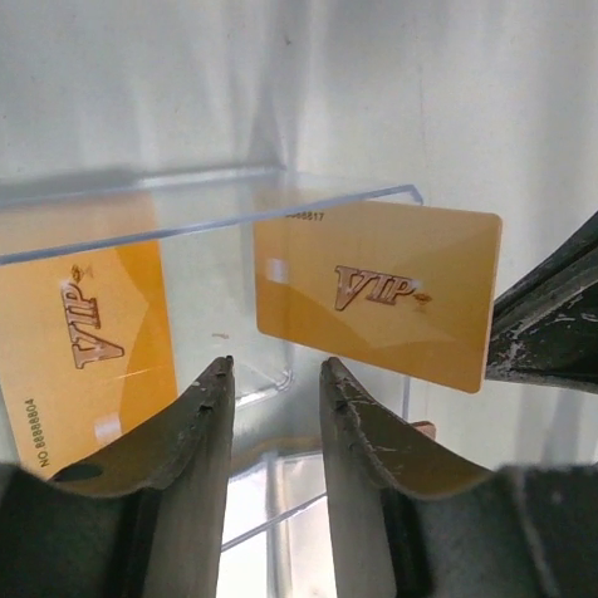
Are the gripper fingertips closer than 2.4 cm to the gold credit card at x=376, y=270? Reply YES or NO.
NO
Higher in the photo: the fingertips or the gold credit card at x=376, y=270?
the gold credit card at x=376, y=270
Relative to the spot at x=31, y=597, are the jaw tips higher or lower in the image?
higher
